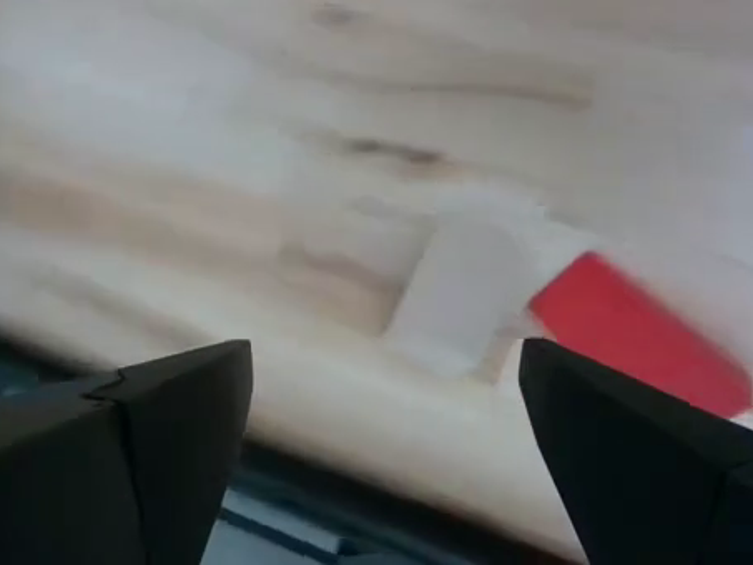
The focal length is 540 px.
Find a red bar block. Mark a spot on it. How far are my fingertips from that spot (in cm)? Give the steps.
Where the fingertips would meet: pixel (386, 366), depth ~ 11.0 cm
Red bar block: pixel (599, 313), depth ~ 16.4 cm
Ahead = object depth - fingertip depth = 16.4 - 11.0 = 5.4 cm
Right of the fingertips ~ 7.0 cm
Down from the fingertips ~ -0.6 cm
Distance = sqrt(ahead**2 + right**2 + down**2) = sqrt(5.4**2 + 7.0**2 + (-0.6)**2) = 8.9 cm
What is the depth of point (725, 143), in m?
0.134
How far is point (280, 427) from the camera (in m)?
0.229
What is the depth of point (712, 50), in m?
0.127
